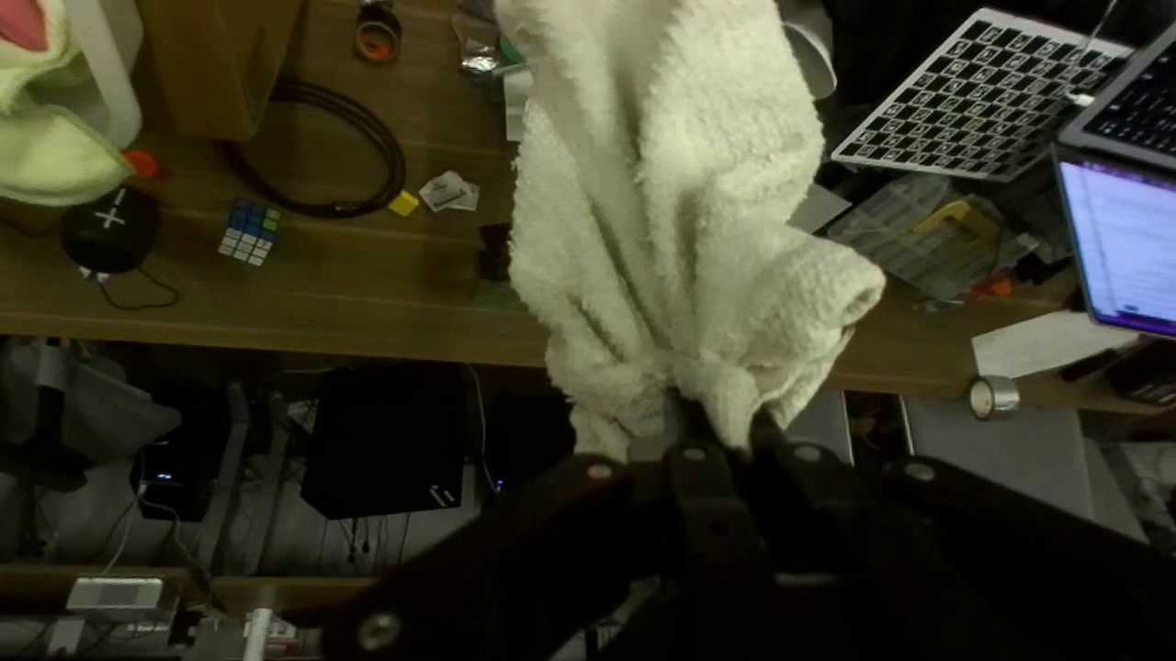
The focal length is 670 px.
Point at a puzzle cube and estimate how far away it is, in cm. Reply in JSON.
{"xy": [250, 230], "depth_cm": 89.2}
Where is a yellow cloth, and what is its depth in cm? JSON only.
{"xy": [45, 156], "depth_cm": 37.9}
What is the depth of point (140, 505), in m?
2.444
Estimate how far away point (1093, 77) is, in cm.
68.9
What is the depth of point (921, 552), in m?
0.092
